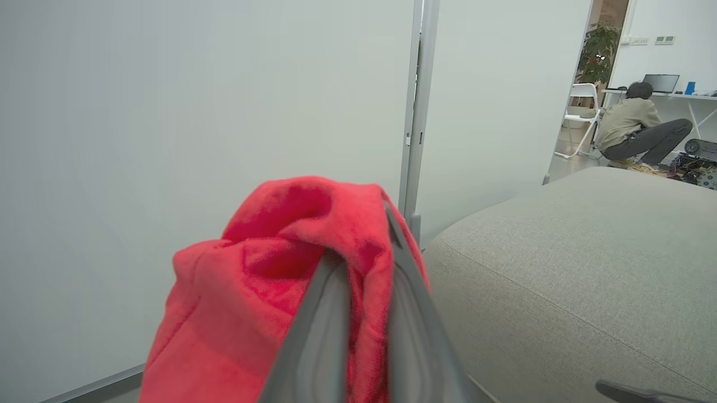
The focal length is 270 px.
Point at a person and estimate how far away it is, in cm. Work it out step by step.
Location: (633, 121)
Edges: (610, 160), (657, 111)
Span in pixels = sqrt((657 - 610)**2 + (160 - 111)**2) = 68 px
True span ~ 53.1 cm
Depth = focal length * true span / span in pixels = 270 * 53.1 / 68 = 210.8 cm
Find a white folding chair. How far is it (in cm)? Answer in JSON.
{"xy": [583, 90], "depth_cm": 250.0}
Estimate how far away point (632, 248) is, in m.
0.472
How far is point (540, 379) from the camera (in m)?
0.393
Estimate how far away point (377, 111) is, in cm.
68.6
